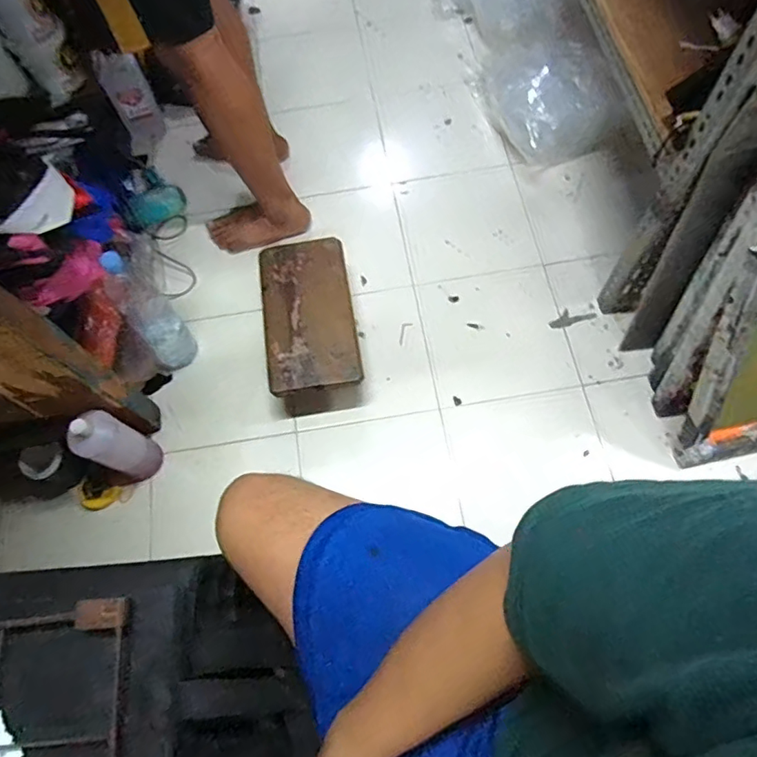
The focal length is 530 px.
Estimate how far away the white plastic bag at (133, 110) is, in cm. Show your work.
Opposite edges: (99, 53), (149, 156)
Real size ≈ 29.2 cm
Size in pixels = √((149 - 99)² + (156 - 53)²) = 114 px
Depth = focal length × real size / size in pixels = 530 × 29.2 / 114 = 135.8 cm
